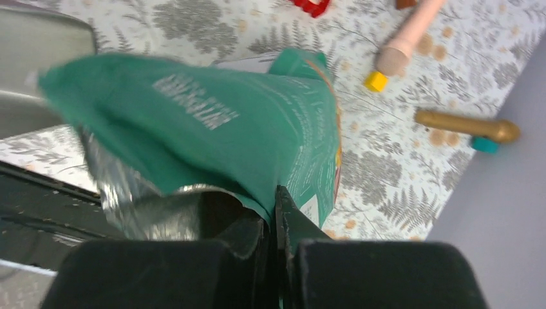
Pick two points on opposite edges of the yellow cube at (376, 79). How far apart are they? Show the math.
Physical span ≈ 3.3 cm
Edges: (370, 90), (381, 73)
Span in the image = √((381 − 370)² + (90 − 73)²) = 20 px
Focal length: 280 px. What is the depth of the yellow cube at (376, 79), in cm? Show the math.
Depth = focal length × physical span ÷ span in the image = 280 × 3.3 ÷ 20 = 46.2 cm
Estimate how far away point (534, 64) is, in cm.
58.4
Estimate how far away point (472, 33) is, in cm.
52.8
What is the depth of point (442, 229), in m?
0.620
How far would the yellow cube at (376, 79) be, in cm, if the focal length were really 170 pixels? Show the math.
Depth = focal length × physical span ÷ span in the image = 170 × 3.3 ÷ 20 = 28.1 cm
